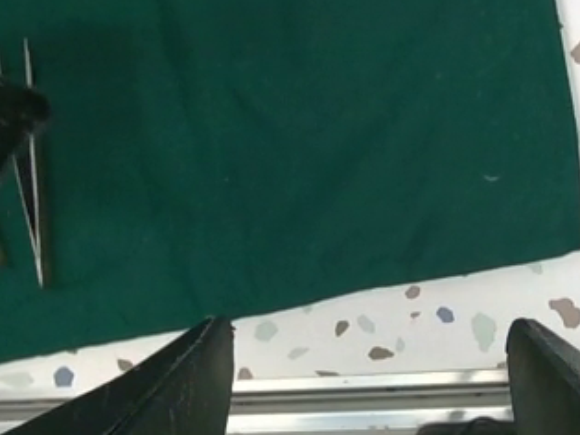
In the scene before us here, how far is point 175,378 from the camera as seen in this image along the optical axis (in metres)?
0.111

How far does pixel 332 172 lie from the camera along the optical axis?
0.364m

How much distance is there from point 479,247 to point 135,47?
19.8 cm

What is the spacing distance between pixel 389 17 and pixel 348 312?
15.2 centimetres

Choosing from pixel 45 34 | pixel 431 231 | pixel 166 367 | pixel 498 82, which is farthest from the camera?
pixel 45 34

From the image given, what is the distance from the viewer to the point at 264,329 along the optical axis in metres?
0.400

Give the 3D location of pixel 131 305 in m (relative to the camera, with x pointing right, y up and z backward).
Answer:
(-0.086, -0.049, -0.411)

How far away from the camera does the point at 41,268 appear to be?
0.416 meters

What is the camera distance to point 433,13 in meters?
0.334

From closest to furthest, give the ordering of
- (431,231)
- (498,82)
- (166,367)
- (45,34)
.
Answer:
(166,367) < (498,82) < (431,231) < (45,34)

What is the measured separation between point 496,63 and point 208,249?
175 mm

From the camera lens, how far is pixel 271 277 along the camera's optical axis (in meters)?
0.385

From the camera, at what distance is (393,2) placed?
13.28 inches

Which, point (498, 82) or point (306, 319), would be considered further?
point (306, 319)

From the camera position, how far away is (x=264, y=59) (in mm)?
360

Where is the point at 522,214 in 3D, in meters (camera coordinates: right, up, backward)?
(0.113, 0.001, -0.343)

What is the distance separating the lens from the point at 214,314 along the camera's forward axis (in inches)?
15.70

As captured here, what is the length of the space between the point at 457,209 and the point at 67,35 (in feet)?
0.703

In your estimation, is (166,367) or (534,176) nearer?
(166,367)

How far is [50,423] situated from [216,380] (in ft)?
0.148

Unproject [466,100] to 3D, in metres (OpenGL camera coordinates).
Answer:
(0.084, 0.055, -0.339)

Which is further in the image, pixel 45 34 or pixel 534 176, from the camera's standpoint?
pixel 45 34
